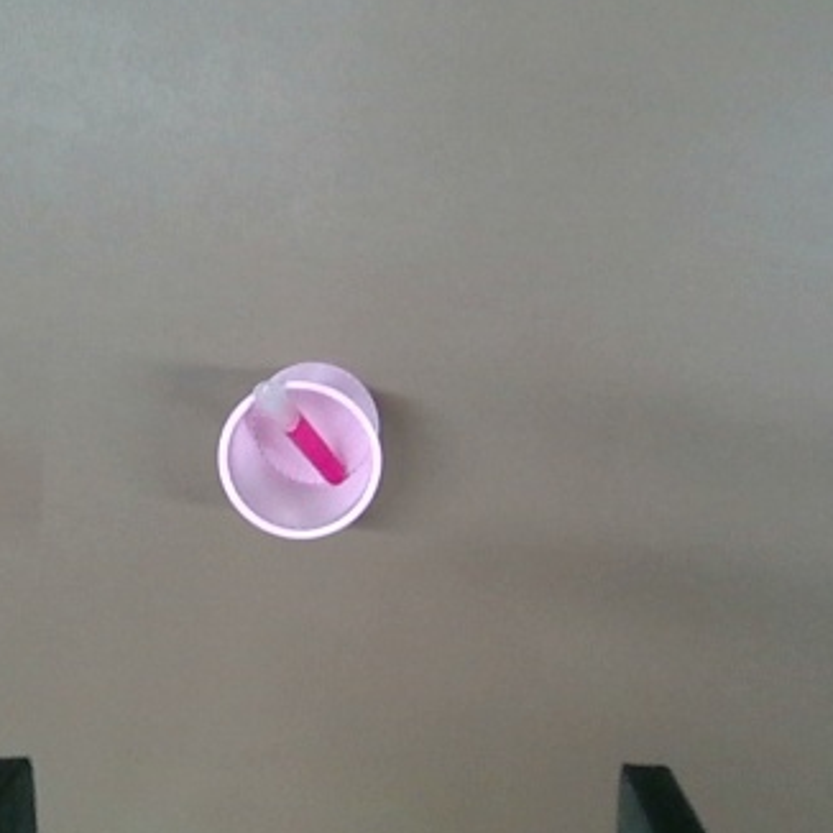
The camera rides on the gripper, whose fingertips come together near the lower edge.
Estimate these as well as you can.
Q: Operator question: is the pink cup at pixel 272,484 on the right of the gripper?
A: no
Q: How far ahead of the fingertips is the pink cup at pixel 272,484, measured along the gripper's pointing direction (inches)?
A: about 17.2 inches
